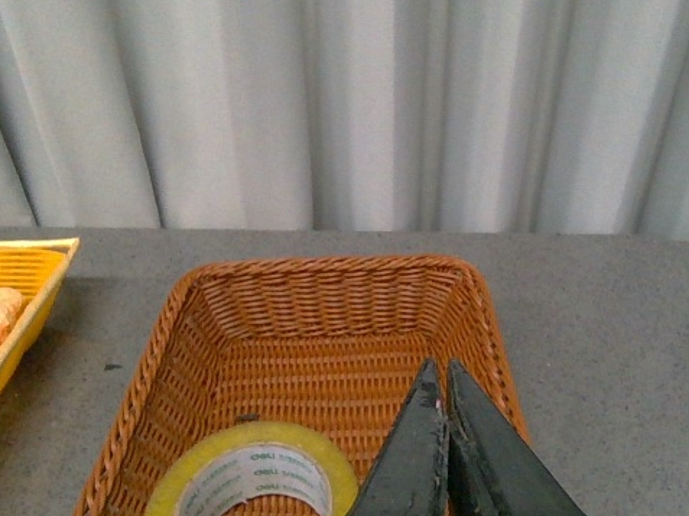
Q1. Camera distance of the spot at [363, 409]? Give it in centimeters.
A1. That's 41.5 centimetres.

Q2. Which is at less depth: the spot at [393, 499] or the spot at [231, 364]?
A2. It's the spot at [393, 499].

Q3. how far away is the spot at [59, 490] from the camera in this shot
Give it in centimeters.
A3. Around 38.8 centimetres.

Q4. How far would I have to move to get from the spot at [231, 364] to the spot at [455, 477] in a straight line? Give it in centimeters.
A4. Roughly 39.6 centimetres in a straight line.

Q5. the depth at the spot at [234, 435]? Give it in centimeters.
A5. The depth is 33.9 centimetres.

